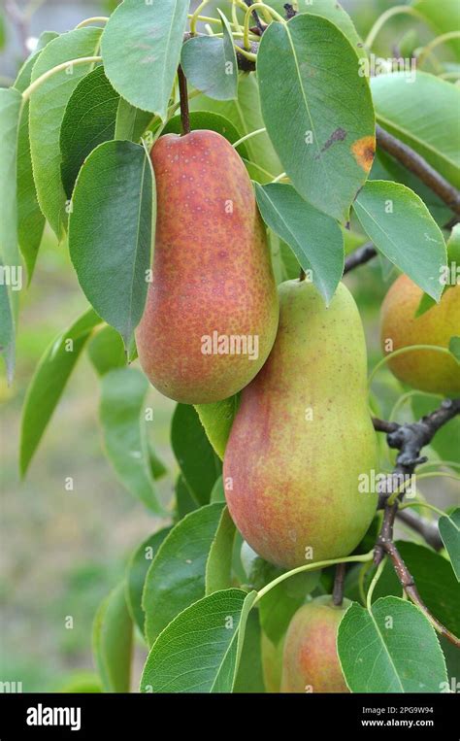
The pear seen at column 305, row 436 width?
approximately 5.9 centimeters

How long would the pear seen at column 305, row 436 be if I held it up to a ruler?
approximately 11.6 centimeters

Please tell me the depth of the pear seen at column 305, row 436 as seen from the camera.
approximately 58.4 centimeters

